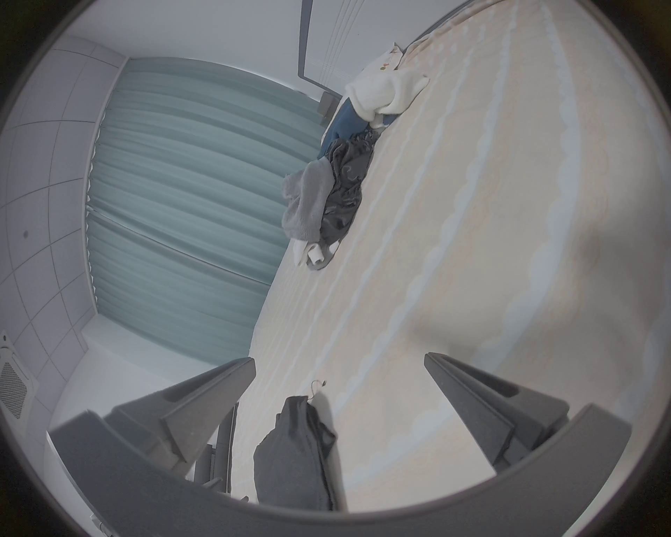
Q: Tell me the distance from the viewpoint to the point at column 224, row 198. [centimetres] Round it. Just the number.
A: 134
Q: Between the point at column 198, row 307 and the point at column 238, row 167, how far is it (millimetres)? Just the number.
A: 1508
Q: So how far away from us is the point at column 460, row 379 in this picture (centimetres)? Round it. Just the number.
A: 6
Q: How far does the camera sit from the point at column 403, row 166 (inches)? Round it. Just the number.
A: 9
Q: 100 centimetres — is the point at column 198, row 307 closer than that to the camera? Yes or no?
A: no
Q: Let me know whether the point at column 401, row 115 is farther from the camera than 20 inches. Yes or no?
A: no
